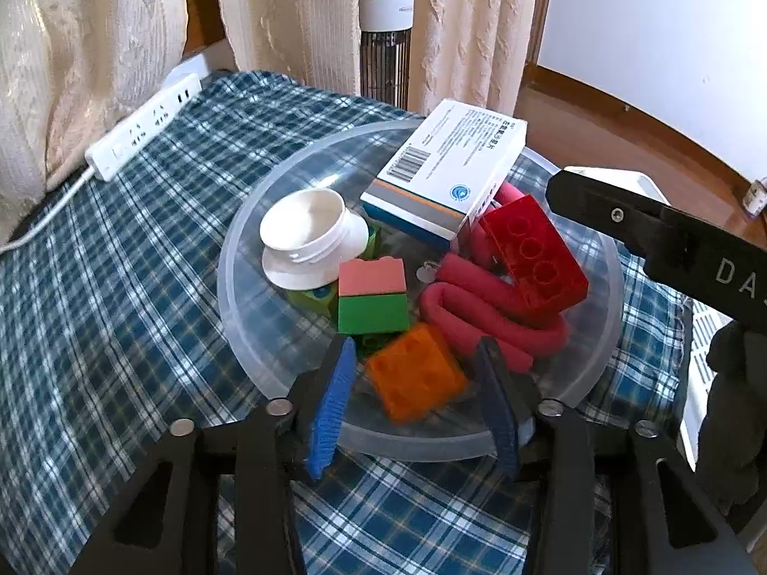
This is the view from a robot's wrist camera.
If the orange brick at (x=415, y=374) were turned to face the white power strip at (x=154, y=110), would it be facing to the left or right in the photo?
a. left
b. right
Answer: a
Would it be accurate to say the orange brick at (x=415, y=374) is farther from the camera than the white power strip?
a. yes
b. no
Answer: b
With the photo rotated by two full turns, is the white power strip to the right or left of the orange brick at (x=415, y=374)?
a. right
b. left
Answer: b
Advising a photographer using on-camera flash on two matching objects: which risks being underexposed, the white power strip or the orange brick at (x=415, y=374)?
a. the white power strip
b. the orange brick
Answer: a
